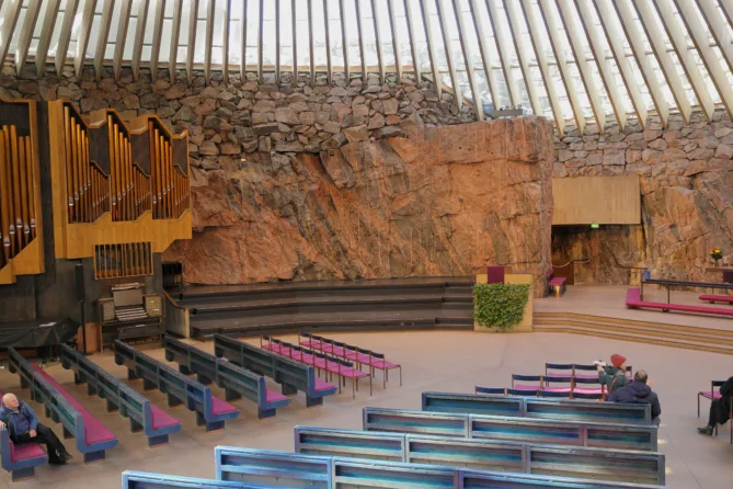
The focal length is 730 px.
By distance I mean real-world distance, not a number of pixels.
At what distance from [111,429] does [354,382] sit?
2.91 m

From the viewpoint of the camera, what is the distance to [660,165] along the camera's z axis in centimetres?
1704

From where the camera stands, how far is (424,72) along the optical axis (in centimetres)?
1649

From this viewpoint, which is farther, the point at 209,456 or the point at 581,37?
the point at 581,37

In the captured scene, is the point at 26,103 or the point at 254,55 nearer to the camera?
the point at 26,103

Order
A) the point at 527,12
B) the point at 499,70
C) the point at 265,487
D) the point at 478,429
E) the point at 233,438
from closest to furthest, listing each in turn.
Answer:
the point at 265,487
the point at 478,429
the point at 233,438
the point at 527,12
the point at 499,70

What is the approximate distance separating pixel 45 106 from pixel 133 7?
3983 millimetres

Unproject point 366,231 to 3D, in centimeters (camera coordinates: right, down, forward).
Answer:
(-1, -28, 1595)

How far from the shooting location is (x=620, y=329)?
12439 mm

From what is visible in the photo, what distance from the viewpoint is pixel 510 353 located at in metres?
10.8

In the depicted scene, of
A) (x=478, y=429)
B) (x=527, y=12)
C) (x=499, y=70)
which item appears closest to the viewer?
(x=478, y=429)

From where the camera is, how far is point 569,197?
1739cm

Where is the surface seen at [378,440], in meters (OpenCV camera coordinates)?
(0.09, 1.42, 5.32)

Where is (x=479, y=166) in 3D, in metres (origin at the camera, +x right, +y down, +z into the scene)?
(2.37, -1.66, 15.40)

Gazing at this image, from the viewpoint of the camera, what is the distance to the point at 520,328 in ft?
41.4

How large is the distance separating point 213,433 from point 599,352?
6321 mm

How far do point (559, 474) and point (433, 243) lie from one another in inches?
434

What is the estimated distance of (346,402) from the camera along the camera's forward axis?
26.9 feet

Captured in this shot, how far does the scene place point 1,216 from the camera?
1018cm

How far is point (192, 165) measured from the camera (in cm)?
1510

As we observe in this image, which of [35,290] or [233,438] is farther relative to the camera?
[35,290]

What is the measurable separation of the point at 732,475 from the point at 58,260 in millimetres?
9371

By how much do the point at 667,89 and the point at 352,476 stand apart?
589 inches
